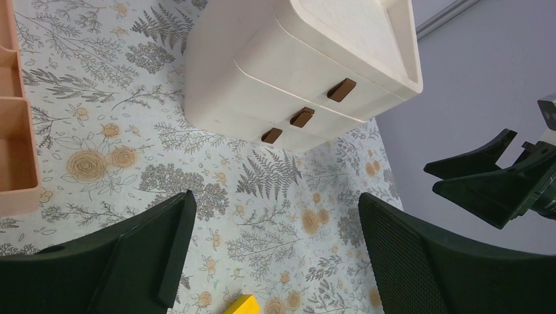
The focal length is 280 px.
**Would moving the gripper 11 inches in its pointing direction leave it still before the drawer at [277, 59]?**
no

